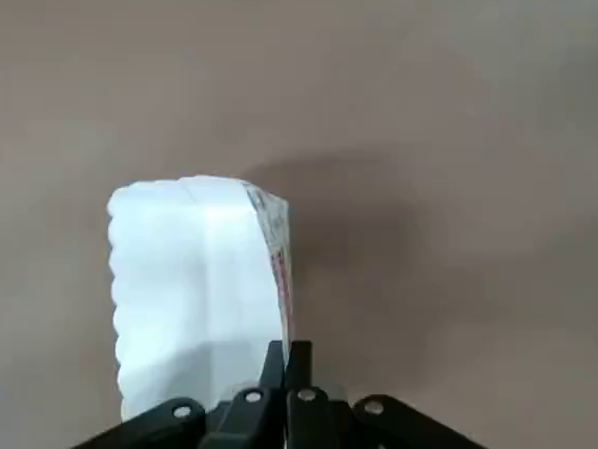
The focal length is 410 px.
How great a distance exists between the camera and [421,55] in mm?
183

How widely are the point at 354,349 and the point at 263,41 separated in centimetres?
17.0

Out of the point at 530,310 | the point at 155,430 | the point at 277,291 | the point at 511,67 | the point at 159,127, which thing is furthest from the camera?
the point at 159,127

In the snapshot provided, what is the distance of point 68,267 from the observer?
0.271 metres

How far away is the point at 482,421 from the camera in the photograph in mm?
214

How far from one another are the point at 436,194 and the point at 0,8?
0.879ft

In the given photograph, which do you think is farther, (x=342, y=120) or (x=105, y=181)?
(x=105, y=181)

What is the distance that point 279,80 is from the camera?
0.204 metres

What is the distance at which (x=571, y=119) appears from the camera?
172 millimetres

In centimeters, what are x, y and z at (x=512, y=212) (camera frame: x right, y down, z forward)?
(10.1, -0.5, 18.7)

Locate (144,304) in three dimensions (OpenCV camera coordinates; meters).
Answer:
(-0.072, 0.037, 0.192)

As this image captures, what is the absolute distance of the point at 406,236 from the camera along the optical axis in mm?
204

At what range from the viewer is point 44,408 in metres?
0.306

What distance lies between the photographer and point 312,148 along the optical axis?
0.681 feet

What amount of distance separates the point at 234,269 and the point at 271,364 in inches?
2.37

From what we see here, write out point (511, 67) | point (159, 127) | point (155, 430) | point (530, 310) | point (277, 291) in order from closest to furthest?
point (155, 430)
point (277, 291)
point (511, 67)
point (530, 310)
point (159, 127)

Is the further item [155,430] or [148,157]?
[148,157]

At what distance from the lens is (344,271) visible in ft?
0.714

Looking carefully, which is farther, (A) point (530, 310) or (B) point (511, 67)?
(A) point (530, 310)

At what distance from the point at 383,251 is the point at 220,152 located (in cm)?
10.2

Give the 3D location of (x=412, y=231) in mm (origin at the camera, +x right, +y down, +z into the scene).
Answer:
(57, 4, 203)

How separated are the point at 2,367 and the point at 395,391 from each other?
0.933 ft

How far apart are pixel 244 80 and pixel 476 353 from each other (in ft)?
0.608
